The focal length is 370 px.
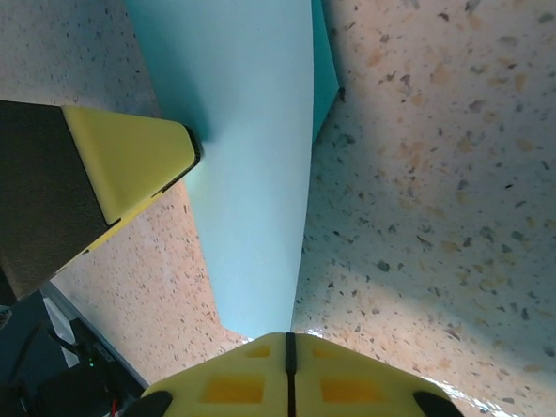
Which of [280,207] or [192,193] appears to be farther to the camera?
[192,193]

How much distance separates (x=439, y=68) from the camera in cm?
7.7

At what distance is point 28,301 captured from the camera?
61.3 centimetres

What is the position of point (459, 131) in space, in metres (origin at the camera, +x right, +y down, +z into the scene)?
(0.039, -0.016, 0.078)

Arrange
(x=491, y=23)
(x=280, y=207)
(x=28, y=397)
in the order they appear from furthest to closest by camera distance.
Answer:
(x=28, y=397) → (x=280, y=207) → (x=491, y=23)

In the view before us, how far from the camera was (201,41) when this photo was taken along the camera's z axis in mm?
128

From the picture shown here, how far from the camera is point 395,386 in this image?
0.205ft

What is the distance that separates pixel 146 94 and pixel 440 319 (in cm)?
15.1

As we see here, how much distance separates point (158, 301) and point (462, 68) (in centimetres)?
22.1

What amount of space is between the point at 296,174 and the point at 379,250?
0.04 meters

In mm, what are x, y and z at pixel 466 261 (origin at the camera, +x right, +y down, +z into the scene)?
(45, 13, 85)

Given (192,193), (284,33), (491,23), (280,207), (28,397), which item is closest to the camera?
(491,23)

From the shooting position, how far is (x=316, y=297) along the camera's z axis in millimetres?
127

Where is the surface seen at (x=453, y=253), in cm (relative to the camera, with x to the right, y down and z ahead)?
(4.2, 1.1, 8.7)

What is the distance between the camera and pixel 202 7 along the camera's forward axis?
0.12 meters

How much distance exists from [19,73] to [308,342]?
0.35 meters

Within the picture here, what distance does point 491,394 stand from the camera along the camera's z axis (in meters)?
0.09

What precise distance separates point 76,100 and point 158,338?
170 mm

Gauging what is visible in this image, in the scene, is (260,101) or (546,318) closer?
(546,318)

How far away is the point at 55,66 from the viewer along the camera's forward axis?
0.791ft

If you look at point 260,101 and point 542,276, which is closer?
point 542,276

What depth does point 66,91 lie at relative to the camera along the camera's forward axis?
0.793 feet

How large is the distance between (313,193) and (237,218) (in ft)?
0.14
